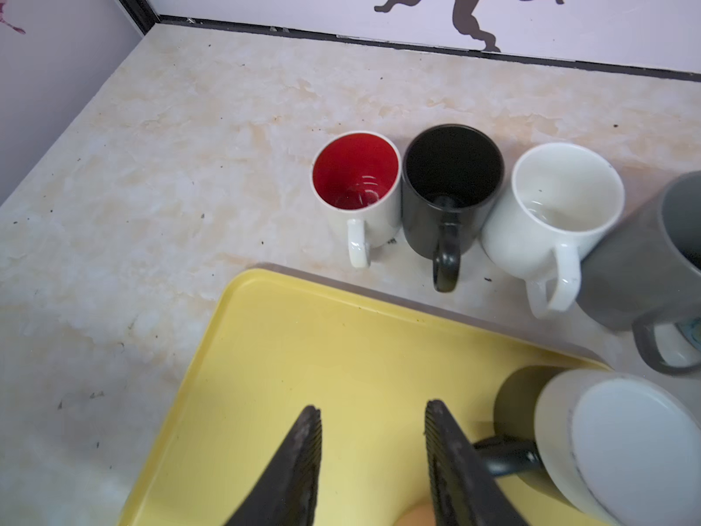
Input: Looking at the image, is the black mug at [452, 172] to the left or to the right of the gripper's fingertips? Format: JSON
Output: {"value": "right"}
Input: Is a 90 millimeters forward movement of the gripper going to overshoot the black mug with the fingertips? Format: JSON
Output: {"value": false}
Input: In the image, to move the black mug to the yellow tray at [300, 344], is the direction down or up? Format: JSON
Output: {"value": "down"}
